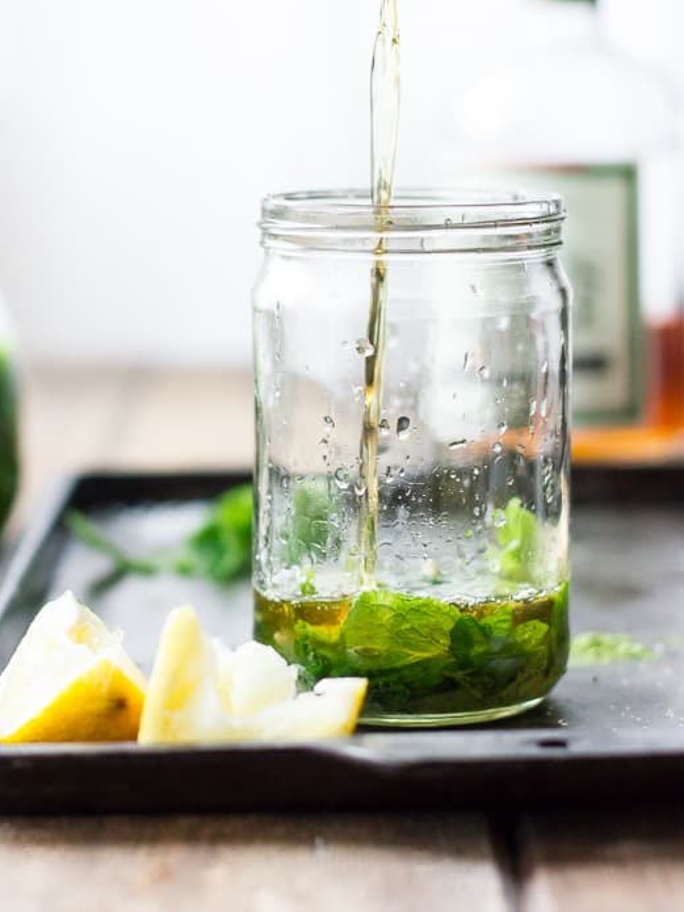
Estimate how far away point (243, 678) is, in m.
0.65
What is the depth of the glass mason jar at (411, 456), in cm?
72.0
